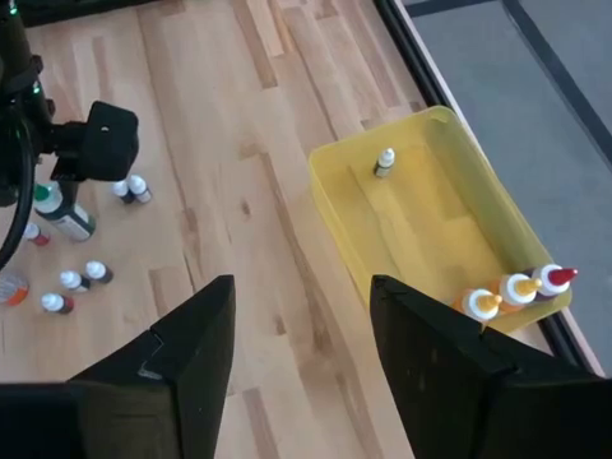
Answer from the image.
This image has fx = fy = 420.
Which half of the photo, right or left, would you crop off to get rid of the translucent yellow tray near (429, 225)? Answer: right
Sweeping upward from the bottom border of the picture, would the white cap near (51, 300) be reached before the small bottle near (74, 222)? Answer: yes
